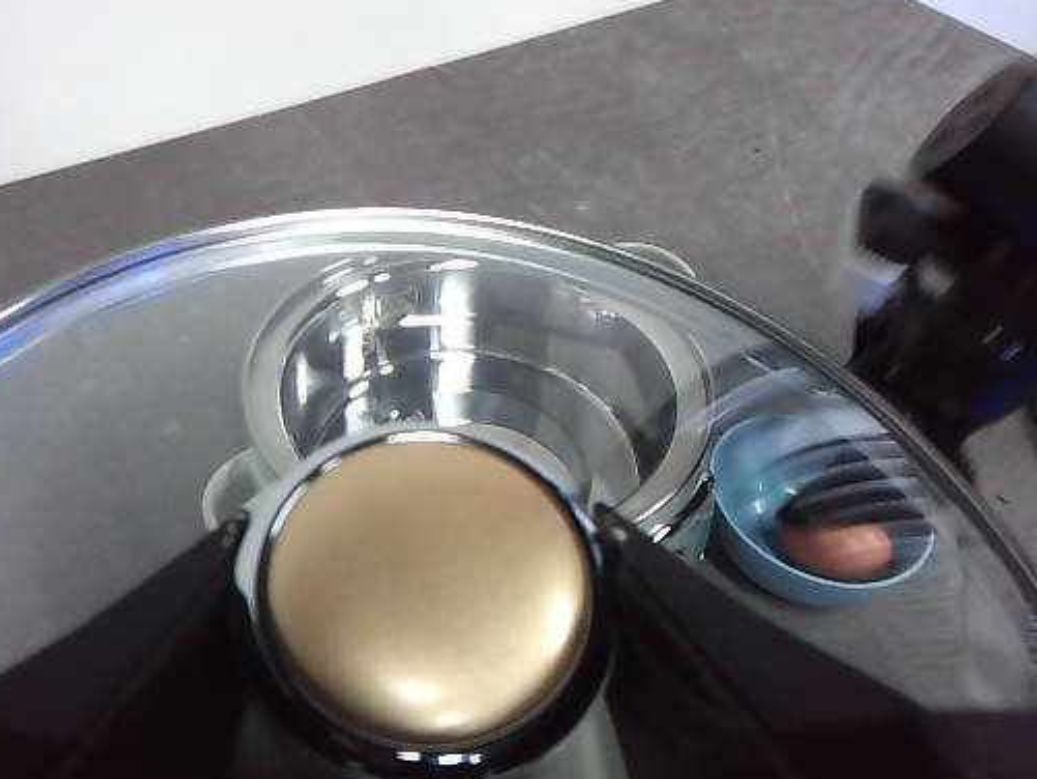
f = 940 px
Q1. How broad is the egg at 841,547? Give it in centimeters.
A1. 2.8

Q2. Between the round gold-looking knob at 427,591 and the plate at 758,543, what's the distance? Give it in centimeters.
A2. 45.2

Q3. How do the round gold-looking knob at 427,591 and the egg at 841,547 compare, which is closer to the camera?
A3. round gold-looking knob

